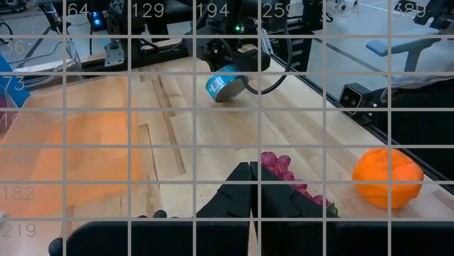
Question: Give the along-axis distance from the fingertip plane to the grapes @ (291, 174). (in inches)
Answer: 6.0 in more.

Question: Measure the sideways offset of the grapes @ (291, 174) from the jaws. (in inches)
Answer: Roughly 2.6 in right for the grapes @ (291, 174).

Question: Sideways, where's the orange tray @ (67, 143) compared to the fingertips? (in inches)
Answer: Just about 12.4 in left.

